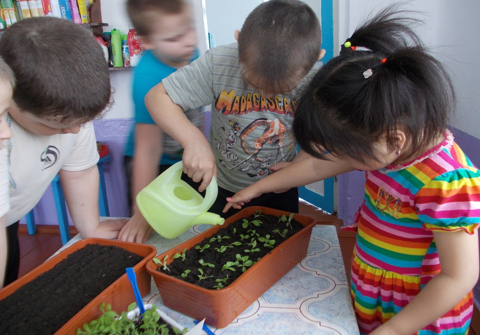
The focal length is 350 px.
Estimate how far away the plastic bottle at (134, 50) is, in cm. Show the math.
Endpoints: (131, 29), (135, 66)
Actual span: about 27.9 cm
Span in pixels = sqrt((135 - 131)^2 + (66 - 29)^2) = 37 px
Distance from the camera = focal length * actual span / span in pixels = 350 * 27.9 / 37 = 263.9 cm
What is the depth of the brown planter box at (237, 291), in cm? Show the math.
Endpoints: (163, 303), (315, 221)
Actual span: about 36.0 cm
Span in pixels = sqrt((315 - 163)^2 + (303 - 221)^2) = 173 px
Distance from the camera = focal length * actual span / span in pixels = 350 * 36.0 / 173 = 72.8 cm
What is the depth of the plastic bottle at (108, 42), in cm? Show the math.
Endpoints: (107, 31), (109, 67)
Actual span: about 27.0 cm
Span in pixels = sqrt((109 - 107)^2 + (67 - 31)^2) = 36 px
Distance from the camera = focal length * actual span / span in pixels = 350 * 27.0 / 36 = 262.5 cm
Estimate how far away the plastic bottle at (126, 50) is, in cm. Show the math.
Endpoints: (123, 34), (127, 66)
Actual span: about 24.5 cm
Span in pixels = sqrt((127 - 123)^2 + (66 - 34)^2) = 32 px
Distance from the camera = focal length * actual span / span in pixels = 350 * 24.5 / 32 = 268.0 cm
